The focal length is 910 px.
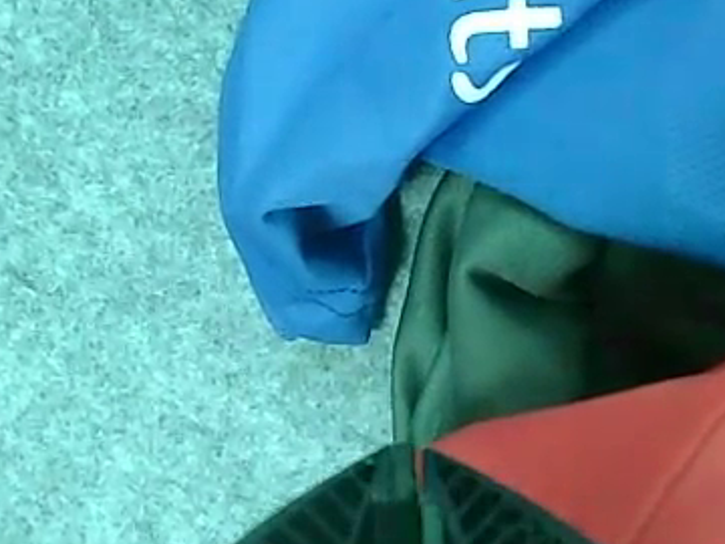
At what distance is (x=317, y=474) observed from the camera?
222 mm

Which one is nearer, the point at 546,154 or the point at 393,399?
the point at 546,154

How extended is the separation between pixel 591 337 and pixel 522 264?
0.019 metres

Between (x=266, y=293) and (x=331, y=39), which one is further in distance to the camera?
(x=266, y=293)

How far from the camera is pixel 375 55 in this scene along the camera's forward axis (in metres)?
0.162

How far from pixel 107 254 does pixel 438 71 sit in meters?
0.109

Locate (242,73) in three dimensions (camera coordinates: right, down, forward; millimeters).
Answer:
(-24, -40, 191)

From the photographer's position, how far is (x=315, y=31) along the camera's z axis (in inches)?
7.06

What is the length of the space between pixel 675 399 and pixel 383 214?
0.325 ft

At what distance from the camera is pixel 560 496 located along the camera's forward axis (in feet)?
0.393

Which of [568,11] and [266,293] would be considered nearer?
[568,11]

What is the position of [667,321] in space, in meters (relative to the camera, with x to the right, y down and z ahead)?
(0.051, 0.008, 0.147)

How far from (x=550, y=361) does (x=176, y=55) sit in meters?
0.114

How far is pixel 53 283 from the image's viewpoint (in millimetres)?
231

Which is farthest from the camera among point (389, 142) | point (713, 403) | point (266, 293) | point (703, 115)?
point (266, 293)

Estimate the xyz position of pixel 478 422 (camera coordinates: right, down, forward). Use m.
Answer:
(0.019, 0.025, 0.149)

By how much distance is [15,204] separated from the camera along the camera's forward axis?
230mm

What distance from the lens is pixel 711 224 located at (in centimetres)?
13.2

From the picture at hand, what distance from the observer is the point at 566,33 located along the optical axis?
0.471ft

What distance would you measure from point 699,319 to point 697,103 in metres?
0.035

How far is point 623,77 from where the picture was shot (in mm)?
138

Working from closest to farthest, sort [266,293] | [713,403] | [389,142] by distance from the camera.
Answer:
[713,403]
[389,142]
[266,293]

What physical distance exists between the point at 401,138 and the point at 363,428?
8.6 cm
